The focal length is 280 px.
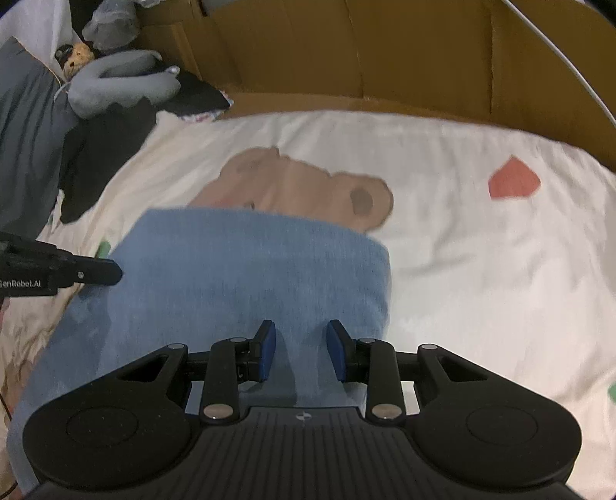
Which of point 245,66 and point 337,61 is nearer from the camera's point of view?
point 337,61

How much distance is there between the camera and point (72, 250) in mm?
340

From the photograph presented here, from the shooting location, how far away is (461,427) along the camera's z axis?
0.048 m

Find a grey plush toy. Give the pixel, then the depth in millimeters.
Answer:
(116, 89), 379 millimeters

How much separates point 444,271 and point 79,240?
482 mm

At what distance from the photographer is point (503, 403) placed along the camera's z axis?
5.2 centimetres

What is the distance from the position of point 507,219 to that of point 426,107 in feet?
0.801

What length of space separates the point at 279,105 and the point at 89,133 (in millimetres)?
377

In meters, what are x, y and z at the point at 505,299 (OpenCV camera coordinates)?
(0.146, 0.027, 0.174)

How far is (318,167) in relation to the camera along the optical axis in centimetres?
30.0

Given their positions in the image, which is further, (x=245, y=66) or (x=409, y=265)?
(x=245, y=66)

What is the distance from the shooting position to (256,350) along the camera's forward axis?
3.78 inches

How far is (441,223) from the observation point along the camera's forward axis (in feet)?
0.744

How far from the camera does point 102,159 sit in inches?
15.17

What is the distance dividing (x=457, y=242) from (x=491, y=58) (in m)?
0.262

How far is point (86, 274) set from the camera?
7.33 inches

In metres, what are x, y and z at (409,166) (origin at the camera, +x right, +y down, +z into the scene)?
(0.106, -0.099, 0.274)
